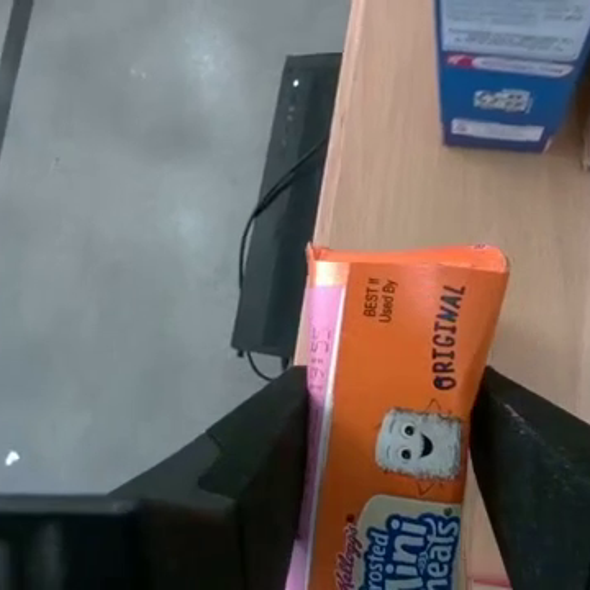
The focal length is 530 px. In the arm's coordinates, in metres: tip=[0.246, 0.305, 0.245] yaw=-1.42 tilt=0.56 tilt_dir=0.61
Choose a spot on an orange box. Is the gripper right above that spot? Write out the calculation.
Orange box: at (395, 412)
Where the gripper would land: (395, 392)
Offset right in the image ≈ 0.004 m
Offset up in the image ≈ -0.003 m
Image right, in the arm's axes = (cos(yaw), sin(yaw)) = (cos(-1.42), sin(-1.42)) = (0.150, -0.989)
Image up, in the arm's axes = (-sin(yaw), cos(yaw)) = (0.989, 0.150)
Move = offset right · image right + offset up · image up = 0.004 · (0.150, -0.989) + (-0.003) · (0.989, 0.150) = (-0.002, -0.004) m
Target = tip + move = (0.246, 0.305) + (-0.002, -0.004) = (0.244, 0.301) m
Length of the move = √((-0.002)² + (-0.004)²) = 0.004 m
Lined up (within 0.02 m)? 0.004 < 0.02, so yes
